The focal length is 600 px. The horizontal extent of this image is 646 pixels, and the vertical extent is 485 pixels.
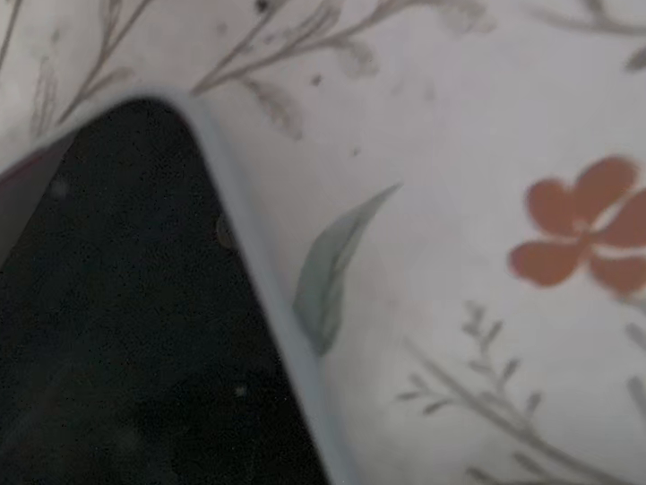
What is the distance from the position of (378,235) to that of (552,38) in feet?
0.112

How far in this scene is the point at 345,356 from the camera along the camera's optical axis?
4.13 inches

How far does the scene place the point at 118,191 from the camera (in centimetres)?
10.2

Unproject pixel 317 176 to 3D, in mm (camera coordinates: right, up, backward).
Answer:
(-2, 10, -105)

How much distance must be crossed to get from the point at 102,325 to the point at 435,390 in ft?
0.187

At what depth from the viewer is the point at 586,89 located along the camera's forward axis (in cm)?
9.9

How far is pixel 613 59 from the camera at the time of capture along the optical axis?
9.9 centimetres

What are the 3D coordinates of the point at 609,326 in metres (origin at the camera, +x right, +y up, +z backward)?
(0.038, -0.012, -0.100)

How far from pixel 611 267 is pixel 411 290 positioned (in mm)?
26

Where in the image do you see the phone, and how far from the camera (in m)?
[123,409], 0.104 m

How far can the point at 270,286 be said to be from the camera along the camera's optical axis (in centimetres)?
10.3

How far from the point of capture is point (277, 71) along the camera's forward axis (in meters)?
0.105

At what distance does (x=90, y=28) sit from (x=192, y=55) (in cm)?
2.2

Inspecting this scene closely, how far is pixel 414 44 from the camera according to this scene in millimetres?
102

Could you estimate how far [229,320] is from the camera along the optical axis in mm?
100
